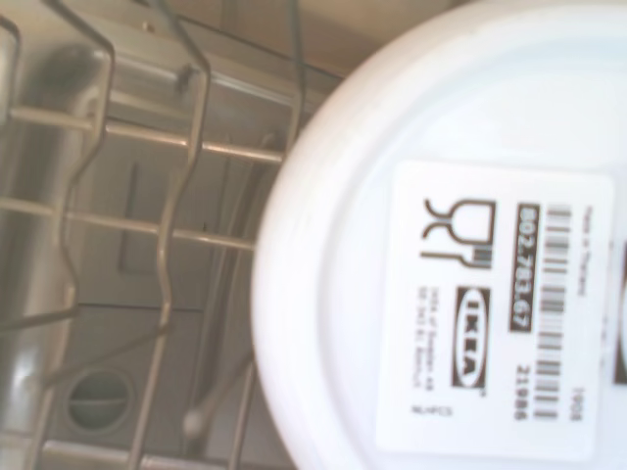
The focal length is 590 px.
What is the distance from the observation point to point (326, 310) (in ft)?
0.366

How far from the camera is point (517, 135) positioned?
0.371 feet

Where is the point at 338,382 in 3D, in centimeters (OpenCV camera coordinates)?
(0.3, 2.8, 11.3)

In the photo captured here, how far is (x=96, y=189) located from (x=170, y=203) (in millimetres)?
39

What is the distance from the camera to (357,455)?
113 millimetres

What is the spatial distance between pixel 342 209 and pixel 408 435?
0.045 m

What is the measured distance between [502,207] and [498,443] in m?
0.045

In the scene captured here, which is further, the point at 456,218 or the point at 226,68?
the point at 226,68

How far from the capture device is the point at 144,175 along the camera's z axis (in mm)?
322

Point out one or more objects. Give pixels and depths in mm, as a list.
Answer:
- white mug (333,246): 110 mm

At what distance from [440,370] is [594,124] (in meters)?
0.056

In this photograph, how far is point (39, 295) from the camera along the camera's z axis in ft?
1.002

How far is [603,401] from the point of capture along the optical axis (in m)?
0.115

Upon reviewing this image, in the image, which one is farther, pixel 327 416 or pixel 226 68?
pixel 226 68

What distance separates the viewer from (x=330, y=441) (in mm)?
113

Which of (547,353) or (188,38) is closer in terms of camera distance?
(547,353)

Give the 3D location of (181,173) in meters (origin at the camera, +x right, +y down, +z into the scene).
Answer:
(-0.078, -0.036, 0.328)

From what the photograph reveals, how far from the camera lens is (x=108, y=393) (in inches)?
12.39
